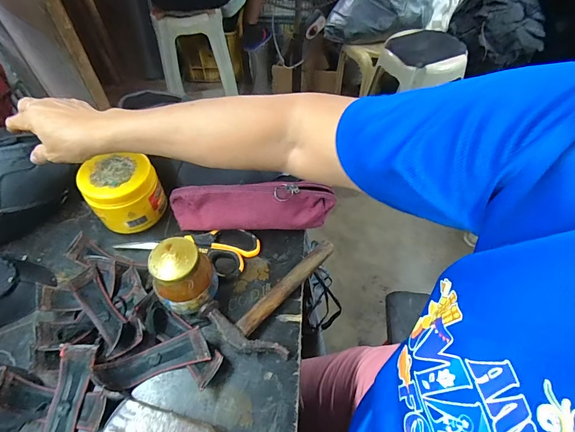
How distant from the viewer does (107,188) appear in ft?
1.419

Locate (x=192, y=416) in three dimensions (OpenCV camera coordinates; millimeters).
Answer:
(-103, 215, 364)

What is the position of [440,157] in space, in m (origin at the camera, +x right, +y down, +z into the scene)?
(0.101, -0.039, 0.225)

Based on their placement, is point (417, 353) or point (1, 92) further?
point (1, 92)

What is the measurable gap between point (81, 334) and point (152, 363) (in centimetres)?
8.8

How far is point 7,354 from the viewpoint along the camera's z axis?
1.296 feet

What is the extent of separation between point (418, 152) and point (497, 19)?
135.3 centimetres

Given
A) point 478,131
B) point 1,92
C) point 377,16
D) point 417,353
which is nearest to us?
point 478,131

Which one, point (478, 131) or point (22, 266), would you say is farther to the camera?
point (22, 266)

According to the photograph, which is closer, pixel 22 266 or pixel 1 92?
pixel 22 266

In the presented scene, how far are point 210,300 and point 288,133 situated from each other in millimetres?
221

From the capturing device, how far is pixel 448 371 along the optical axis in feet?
0.747

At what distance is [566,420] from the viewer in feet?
0.544

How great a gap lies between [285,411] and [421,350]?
0.187 m

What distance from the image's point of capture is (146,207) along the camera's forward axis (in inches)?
18.42

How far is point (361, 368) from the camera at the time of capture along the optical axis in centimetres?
51.8

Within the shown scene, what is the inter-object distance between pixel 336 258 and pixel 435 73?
2.327ft

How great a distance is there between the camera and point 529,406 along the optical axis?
0.183m

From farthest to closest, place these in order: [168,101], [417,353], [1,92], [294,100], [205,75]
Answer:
[205,75], [1,92], [168,101], [294,100], [417,353]

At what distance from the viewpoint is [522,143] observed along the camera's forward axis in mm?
184

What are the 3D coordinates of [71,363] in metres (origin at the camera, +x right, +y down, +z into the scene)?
(-0.237, 0.162, 0.370)

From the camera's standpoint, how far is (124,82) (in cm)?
198.6

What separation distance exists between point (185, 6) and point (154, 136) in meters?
1.864
